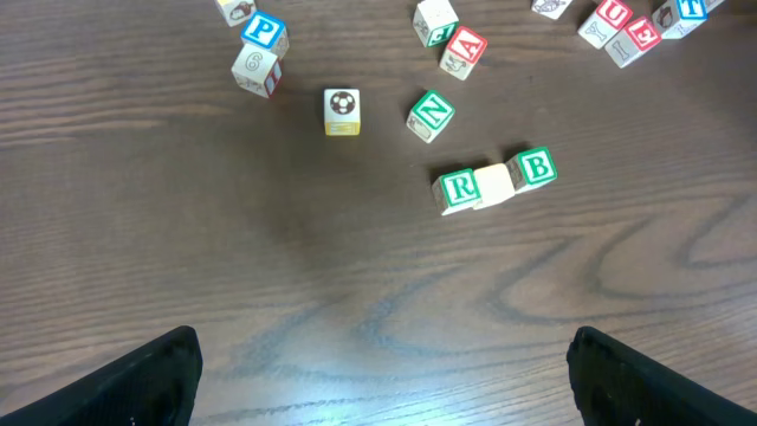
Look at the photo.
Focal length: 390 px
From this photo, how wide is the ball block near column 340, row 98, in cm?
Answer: It's about 3 centimetres across.
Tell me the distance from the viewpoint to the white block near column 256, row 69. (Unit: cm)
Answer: Estimated at 32 centimetres.
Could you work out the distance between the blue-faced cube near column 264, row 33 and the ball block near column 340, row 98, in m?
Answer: Approximately 0.09 metres.
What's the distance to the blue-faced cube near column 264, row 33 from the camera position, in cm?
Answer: About 33 centimetres.
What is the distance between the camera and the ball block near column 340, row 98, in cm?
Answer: About 32 centimetres.
